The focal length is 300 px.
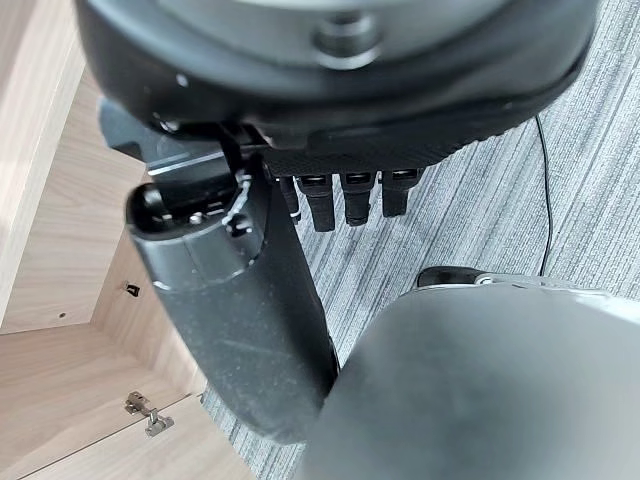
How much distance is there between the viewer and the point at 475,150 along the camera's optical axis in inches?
19.28

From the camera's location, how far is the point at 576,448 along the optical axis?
0.139ft

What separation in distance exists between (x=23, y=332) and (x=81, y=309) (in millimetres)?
99

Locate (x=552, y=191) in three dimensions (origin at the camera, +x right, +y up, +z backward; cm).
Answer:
(34.6, 8.6, -45.1)

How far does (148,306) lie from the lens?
618 millimetres

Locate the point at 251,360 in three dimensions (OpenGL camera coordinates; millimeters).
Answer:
(-16, -26, -71)

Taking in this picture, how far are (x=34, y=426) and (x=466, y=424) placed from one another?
0.577 meters

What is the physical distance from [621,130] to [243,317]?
60.1cm

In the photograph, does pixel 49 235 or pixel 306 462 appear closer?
pixel 306 462

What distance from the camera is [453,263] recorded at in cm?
49.3

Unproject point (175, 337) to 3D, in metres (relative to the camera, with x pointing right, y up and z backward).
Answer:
(-0.280, -0.171, -0.592)

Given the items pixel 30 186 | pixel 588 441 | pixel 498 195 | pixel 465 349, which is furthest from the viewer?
pixel 498 195

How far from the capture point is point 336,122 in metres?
0.053

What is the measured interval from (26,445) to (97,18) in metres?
0.553

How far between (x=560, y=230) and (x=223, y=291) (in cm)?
53.6

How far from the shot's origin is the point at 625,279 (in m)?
0.415

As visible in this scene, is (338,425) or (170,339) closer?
(338,425)

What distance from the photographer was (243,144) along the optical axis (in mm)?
62

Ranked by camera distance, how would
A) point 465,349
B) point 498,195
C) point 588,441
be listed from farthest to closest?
point 498,195
point 465,349
point 588,441

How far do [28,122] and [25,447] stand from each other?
0.395 metres

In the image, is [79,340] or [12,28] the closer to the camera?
[12,28]

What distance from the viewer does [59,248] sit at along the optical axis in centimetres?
53.8

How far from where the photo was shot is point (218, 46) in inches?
1.65
